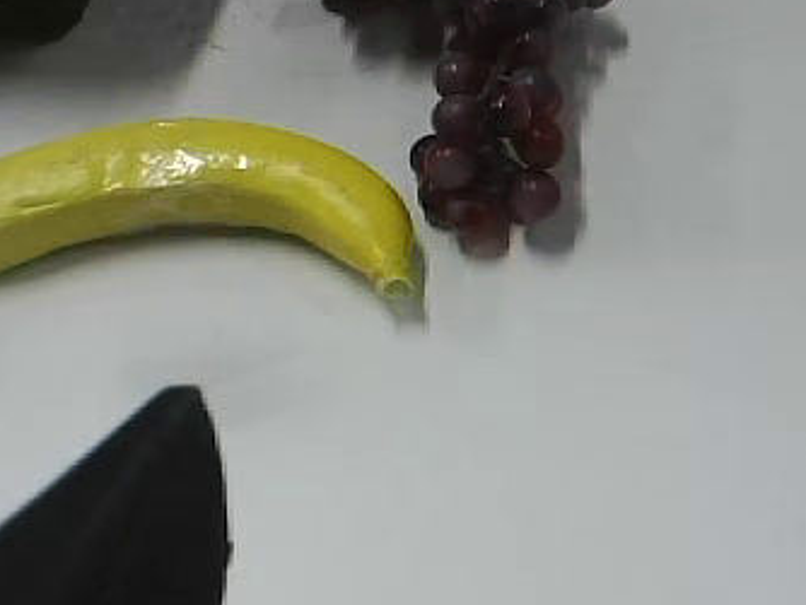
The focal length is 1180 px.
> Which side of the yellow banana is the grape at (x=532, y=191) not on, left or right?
left
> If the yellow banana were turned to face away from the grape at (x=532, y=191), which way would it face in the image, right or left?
left
